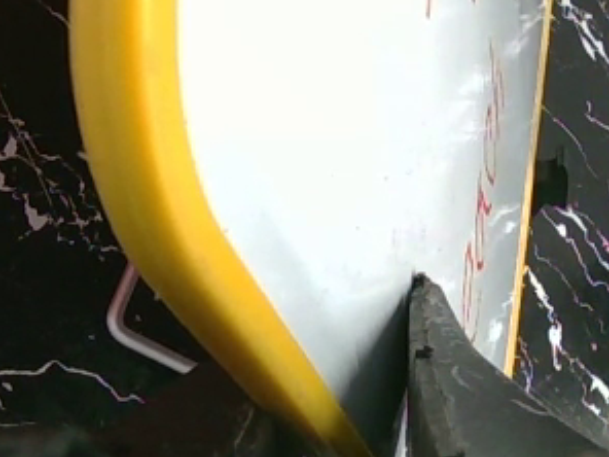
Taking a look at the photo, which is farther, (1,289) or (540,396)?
(540,396)

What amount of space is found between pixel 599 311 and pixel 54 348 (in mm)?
274

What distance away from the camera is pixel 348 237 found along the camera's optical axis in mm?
107

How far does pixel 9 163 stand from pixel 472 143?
0.141 meters

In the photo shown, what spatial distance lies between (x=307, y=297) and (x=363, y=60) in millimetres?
35

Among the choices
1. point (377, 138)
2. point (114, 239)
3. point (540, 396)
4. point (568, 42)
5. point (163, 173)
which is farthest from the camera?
point (568, 42)

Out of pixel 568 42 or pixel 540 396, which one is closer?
pixel 540 396

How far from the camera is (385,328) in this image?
127mm

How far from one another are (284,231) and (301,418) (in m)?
0.023

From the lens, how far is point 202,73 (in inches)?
2.64

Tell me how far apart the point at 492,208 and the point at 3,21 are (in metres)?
0.164

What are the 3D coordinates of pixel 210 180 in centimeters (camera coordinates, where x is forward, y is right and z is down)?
(7.0, -0.8, -0.4)

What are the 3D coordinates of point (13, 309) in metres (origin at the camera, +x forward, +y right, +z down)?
(0.239, -0.084, 0.023)

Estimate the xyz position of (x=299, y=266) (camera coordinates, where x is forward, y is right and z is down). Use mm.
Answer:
(91, 0, 4)

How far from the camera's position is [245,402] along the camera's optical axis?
0.096 meters

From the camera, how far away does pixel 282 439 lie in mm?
102

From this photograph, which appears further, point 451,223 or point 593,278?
point 593,278

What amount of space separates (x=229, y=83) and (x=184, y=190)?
0.014 m

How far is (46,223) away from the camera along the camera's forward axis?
0.250m

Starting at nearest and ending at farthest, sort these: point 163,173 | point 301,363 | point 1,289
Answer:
point 163,173 → point 301,363 → point 1,289

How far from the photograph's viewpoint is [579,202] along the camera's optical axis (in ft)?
1.358

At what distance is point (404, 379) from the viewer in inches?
5.33

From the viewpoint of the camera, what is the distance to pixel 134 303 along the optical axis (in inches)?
10.24
